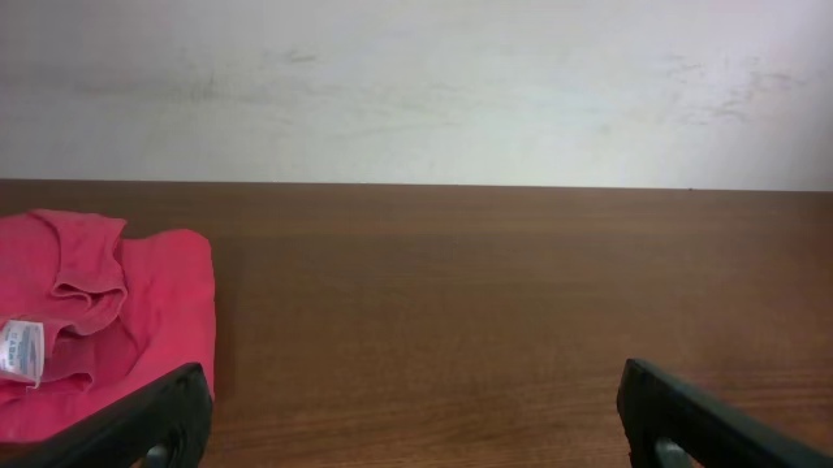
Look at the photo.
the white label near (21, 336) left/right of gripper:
left
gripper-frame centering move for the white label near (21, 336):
left by 24.0 cm, down by 9.5 cm
